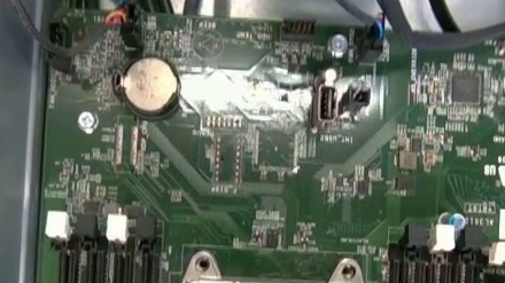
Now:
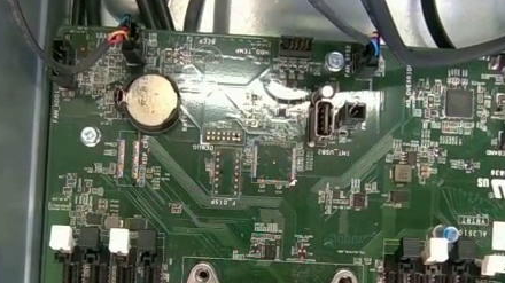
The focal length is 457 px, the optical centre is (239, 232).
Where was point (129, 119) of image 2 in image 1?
[127, 104]
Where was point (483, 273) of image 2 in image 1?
[491, 261]
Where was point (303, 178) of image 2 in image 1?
[306, 164]
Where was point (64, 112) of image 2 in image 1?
[61, 97]
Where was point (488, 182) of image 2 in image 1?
[495, 169]
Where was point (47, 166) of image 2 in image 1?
[43, 152]
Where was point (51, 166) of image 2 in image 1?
[47, 152]
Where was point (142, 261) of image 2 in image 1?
[141, 249]
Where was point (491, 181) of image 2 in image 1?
[498, 168]
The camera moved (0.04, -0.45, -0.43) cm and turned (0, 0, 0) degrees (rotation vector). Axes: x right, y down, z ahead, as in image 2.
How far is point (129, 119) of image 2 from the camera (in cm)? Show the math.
Same point in image 1: (127, 104)
Lens distortion: small
Corrected for the turn = (127, 104) rotated by (0, 0, 0) degrees = (127, 104)
Parallax in y = 104 - 119 = -15 px
Pixels from centre = 104 - 232 = -128 px
Depth = (focal length * move down - pixels from centre * move ahead) / parallax = (457 * (-0.45) - (-128) * (-0.43)) / (-15) = (-205.65 - 55.04) / (-15) = -260.69 / (-15) = 17.4 cm
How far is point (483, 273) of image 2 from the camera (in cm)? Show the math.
Same point in image 1: (491, 261)
Lens distortion: small
Corrected for the turn = (491, 261) rotated by (0, 0, 0) degrees = (491, 261)
Parallax in y = 261 - 273 = -12 px
Pixels from centre = 261 - 232 = 29 px
Depth = (focal length * move down - pixels from centre * move ahead) / parallax = (457 * (-0.45) - 29 * (-0.43)) / (-12) = (-205.65 - (-12.47)) / (-12) = -193.18 / (-12) = 16.1 cm
